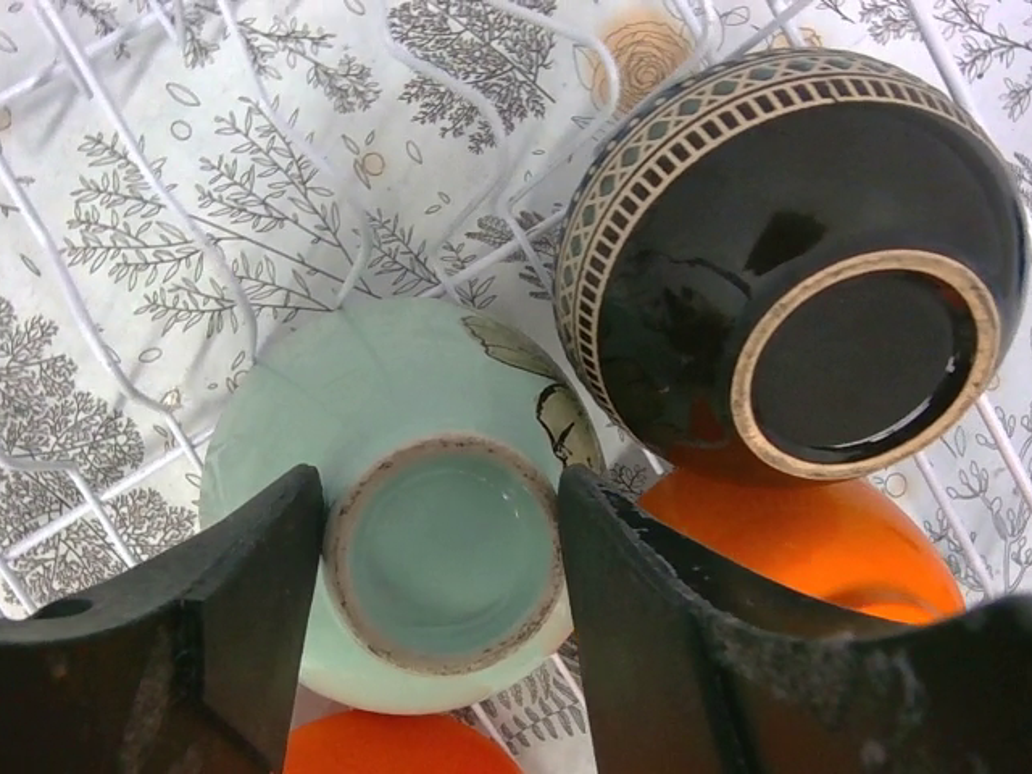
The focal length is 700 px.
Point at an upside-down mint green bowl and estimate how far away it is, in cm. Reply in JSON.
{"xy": [399, 403], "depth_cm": 15.5}
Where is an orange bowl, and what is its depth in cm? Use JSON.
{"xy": [818, 540], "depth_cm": 18.4}
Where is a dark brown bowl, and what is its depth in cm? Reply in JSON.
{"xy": [802, 258], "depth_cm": 13.9}
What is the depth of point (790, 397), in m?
0.147
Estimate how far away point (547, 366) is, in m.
0.177
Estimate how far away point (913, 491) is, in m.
0.260
